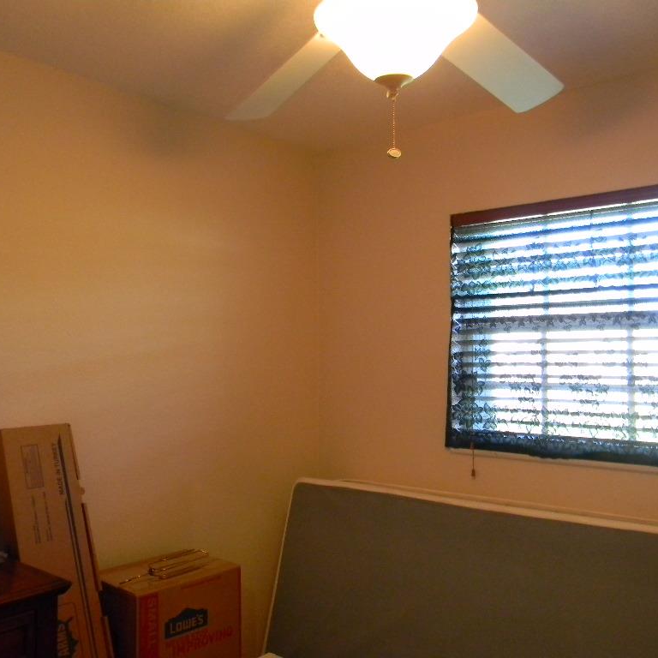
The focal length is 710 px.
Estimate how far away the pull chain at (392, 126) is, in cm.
136.0
